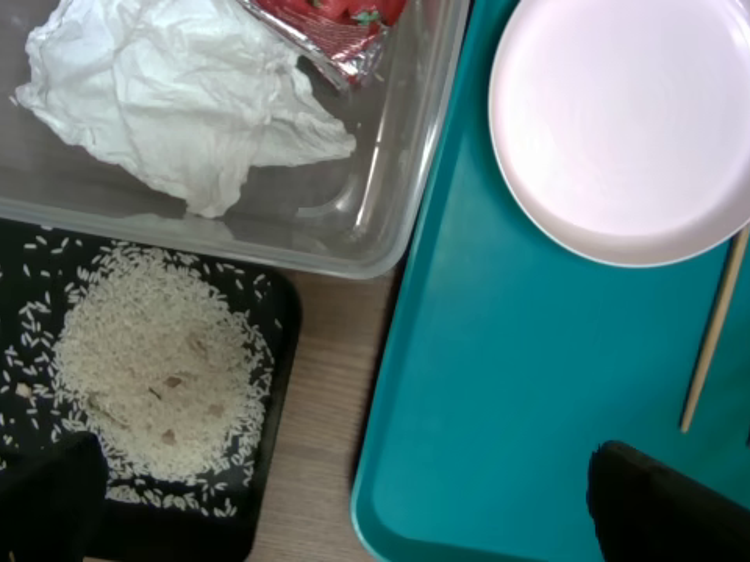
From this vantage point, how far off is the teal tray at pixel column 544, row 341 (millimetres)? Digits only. 324
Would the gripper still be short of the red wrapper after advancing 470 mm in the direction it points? no
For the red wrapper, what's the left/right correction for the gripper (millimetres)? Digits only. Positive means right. -7
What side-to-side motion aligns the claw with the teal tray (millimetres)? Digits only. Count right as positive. +124
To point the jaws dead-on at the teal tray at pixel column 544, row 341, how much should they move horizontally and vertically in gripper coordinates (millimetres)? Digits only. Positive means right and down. (+124, +104)
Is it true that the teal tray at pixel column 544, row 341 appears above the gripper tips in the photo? yes
